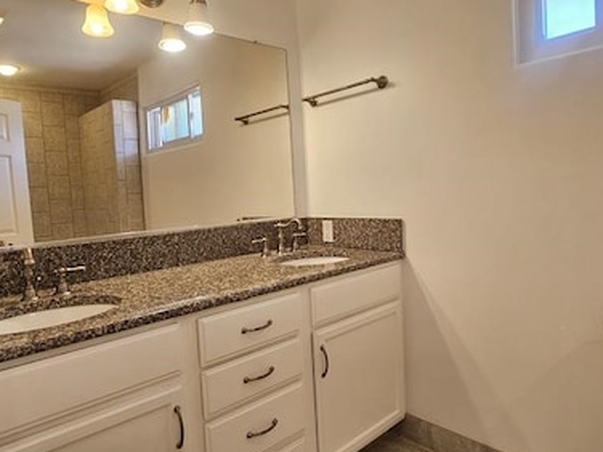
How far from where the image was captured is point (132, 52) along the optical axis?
178 cm

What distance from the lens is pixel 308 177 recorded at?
2.39m

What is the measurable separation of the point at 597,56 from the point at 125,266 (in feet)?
5.92

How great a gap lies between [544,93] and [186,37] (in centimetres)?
144

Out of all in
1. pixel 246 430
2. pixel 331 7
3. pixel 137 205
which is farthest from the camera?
pixel 331 7

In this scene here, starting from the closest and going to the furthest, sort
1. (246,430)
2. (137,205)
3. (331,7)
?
(246,430)
(137,205)
(331,7)

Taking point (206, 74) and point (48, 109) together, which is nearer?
point (48, 109)

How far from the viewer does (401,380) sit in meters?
2.02

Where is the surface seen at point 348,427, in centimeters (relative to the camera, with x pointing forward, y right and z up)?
(176, 19, -79)

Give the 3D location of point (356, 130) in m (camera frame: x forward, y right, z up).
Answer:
(2.11, 0.26, 0.46)

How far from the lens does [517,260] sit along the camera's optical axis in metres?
1.65

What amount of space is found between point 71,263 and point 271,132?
3.70 ft

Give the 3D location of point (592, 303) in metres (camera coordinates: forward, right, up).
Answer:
(1.49, 0.97, -0.26)

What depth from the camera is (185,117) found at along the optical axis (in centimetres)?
195

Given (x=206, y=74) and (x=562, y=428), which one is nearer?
(x=562, y=428)

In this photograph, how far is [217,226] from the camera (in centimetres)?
206

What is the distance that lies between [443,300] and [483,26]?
109 centimetres

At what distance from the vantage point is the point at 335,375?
1707 millimetres

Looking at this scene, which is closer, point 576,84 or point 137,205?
point 576,84

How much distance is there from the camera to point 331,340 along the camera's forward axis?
168 centimetres

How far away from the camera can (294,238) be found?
2.29 m

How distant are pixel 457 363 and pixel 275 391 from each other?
0.82m

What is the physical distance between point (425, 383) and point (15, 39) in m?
2.08
